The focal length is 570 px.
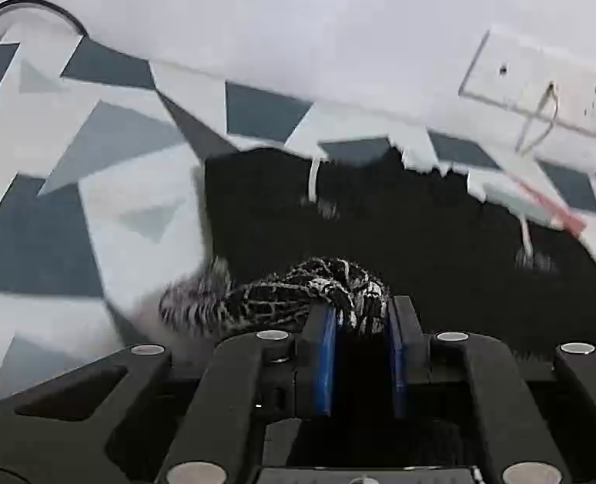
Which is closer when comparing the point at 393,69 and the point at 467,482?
the point at 467,482

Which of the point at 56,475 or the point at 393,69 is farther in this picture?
the point at 393,69

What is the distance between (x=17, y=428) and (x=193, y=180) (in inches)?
17.72

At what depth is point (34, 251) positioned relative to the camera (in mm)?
393

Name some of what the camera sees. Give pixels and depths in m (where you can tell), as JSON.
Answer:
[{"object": "geometric-pattern cover", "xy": [51, 220], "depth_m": 0.421}, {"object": "black garment", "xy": [436, 251]}]

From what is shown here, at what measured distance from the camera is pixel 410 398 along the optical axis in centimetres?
10.1

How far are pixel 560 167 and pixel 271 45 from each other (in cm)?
46.8

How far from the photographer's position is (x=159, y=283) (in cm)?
40.9

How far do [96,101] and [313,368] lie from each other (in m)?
0.521

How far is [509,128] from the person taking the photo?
0.761 meters

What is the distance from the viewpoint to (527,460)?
6.4cm

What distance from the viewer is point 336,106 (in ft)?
2.306

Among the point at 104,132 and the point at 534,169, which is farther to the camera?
the point at 534,169

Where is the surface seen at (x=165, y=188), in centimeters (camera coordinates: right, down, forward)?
(-11.6, -4.5, 49.2)

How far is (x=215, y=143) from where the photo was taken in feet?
1.846

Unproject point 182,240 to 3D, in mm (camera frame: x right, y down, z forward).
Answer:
(-91, 0, 451)

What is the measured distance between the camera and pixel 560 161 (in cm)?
80.9

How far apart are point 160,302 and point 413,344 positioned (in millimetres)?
311
